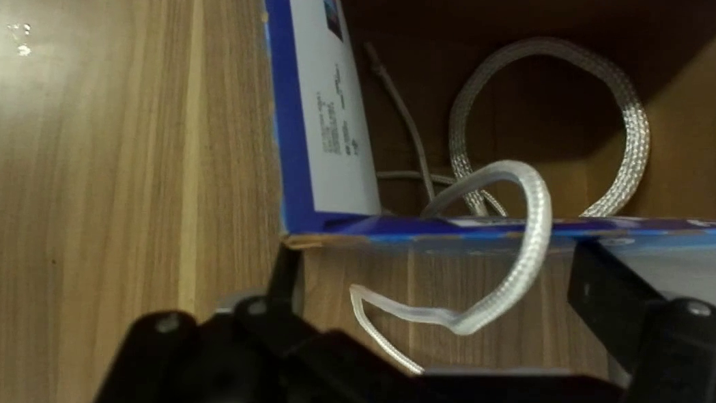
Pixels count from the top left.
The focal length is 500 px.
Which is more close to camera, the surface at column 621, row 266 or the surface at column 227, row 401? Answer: surface at column 227, row 401
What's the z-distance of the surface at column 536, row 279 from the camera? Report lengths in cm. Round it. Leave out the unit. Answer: 40
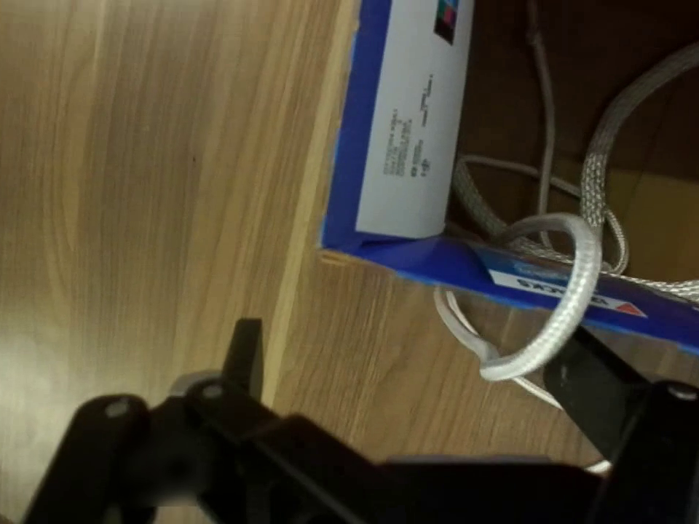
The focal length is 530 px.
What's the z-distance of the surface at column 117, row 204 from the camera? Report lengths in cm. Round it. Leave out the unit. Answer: 39
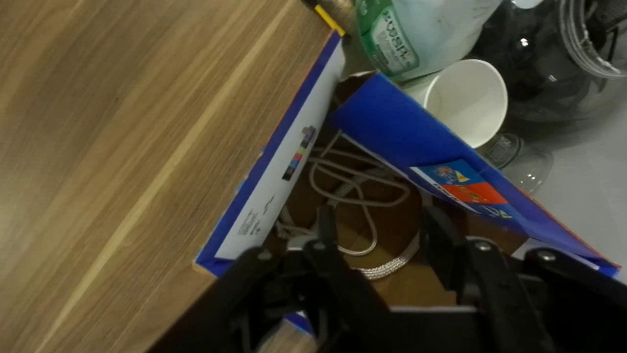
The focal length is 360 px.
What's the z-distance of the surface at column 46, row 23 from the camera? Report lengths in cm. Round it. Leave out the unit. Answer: 38
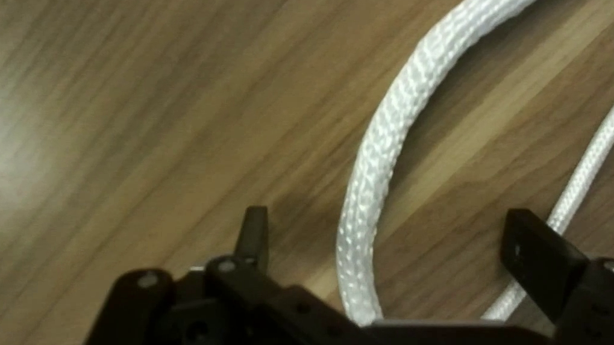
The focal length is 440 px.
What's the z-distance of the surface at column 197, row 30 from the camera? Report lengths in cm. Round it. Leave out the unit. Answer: 16
